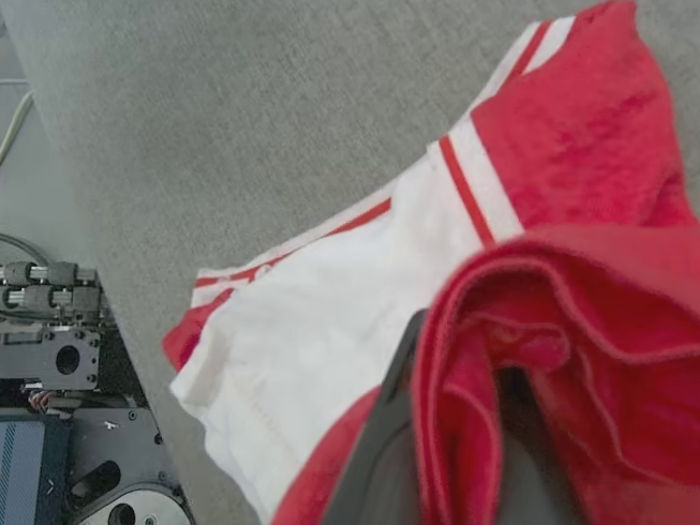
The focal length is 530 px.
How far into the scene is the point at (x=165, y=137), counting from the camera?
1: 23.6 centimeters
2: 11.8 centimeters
1
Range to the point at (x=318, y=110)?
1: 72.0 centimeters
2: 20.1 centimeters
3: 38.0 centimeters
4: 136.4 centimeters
2
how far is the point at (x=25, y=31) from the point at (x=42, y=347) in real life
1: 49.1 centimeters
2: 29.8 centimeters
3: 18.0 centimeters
2
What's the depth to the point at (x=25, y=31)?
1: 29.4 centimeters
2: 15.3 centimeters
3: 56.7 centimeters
1
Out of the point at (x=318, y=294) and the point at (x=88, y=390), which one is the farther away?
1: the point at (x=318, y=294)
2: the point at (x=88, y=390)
2
